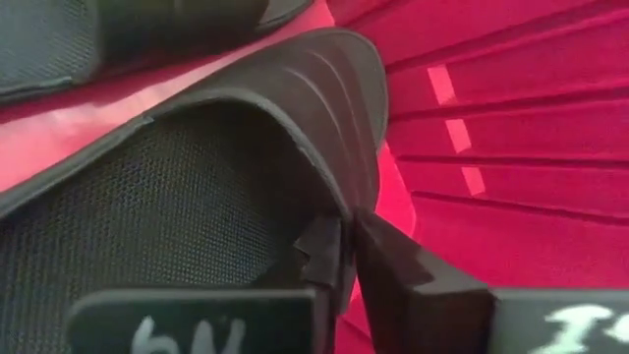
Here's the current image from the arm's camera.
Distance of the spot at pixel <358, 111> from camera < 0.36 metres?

yes

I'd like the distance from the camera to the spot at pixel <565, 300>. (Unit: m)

~0.035 metres

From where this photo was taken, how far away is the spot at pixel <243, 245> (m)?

~0.154 metres

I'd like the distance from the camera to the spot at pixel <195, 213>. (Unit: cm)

~14.4 centimetres

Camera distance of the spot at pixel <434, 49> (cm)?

~16.4 centimetres

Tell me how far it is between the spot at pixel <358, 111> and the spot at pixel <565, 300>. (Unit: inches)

~5.3 inches

